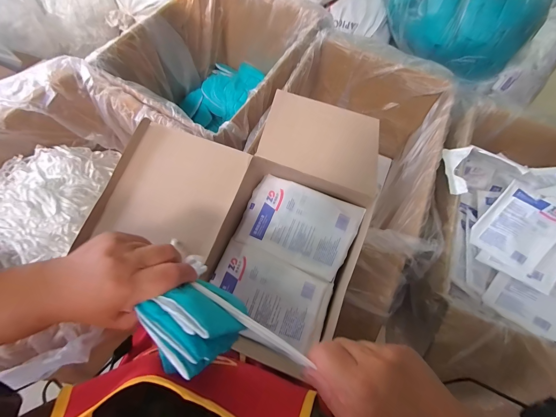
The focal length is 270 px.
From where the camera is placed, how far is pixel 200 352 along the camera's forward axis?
0.221m

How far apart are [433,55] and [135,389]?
4.678 feet

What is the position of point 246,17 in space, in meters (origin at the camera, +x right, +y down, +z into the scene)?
(-0.117, -0.701, 1.007)

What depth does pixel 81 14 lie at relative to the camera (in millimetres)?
1348

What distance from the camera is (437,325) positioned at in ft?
1.764

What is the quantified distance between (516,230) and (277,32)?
3.079 feet

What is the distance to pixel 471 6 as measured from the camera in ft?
3.335

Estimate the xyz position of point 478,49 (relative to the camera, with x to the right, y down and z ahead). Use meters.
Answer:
(0.792, -0.631, 1.089)

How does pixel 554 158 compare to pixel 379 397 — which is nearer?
pixel 379 397

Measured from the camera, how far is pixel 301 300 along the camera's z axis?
430mm

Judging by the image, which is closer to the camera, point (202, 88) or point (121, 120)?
point (121, 120)

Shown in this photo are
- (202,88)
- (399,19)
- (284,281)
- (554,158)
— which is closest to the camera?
(284,281)

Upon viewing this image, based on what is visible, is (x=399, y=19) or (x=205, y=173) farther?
(x=399, y=19)

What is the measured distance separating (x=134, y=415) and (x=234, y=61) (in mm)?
1284

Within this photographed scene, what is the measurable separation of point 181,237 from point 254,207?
0.433 ft

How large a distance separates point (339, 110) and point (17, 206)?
708 mm

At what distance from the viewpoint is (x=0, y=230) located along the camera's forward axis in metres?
0.633

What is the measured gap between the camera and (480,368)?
0.519 m

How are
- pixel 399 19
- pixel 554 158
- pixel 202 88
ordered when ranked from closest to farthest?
1. pixel 554 158
2. pixel 202 88
3. pixel 399 19

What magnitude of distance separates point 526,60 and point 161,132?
5.159 ft

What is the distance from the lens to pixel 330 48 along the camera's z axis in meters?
0.820

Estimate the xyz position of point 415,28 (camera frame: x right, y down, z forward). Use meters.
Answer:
(0.562, -0.732, 1.120)

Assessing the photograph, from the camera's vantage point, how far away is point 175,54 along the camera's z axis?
3.075ft
